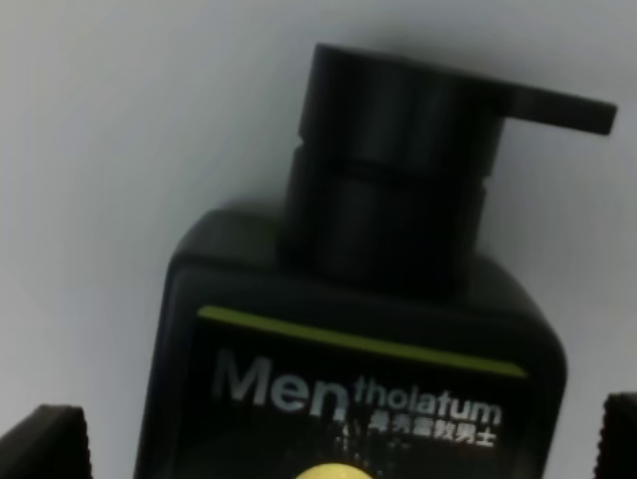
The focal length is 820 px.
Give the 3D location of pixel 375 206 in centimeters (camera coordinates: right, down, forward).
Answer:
(0.9, -0.5, 12.6)

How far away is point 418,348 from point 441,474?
0.021m

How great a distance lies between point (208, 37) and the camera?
0.148 metres

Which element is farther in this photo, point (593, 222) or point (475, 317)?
point (593, 222)

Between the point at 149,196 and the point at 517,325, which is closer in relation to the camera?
the point at 517,325

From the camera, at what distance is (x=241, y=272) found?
0.418 ft

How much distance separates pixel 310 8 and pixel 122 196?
0.163ft

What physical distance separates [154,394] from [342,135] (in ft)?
0.165

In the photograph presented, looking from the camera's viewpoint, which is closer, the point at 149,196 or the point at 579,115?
the point at 579,115

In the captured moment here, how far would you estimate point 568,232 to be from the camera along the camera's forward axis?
0.157 metres

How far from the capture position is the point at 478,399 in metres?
0.127

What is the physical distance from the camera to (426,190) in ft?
0.413

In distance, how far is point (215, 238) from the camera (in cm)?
13.9

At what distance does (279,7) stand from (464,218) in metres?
0.052

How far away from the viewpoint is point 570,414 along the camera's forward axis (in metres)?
0.167

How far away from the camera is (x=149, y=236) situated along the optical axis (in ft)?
0.519

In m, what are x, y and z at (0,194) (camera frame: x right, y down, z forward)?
(-0.060, -0.009, 0.156)

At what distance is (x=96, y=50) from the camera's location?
14.9 centimetres

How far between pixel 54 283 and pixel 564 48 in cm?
10.6

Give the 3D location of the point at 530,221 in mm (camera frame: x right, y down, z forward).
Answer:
(41, -4, 157)
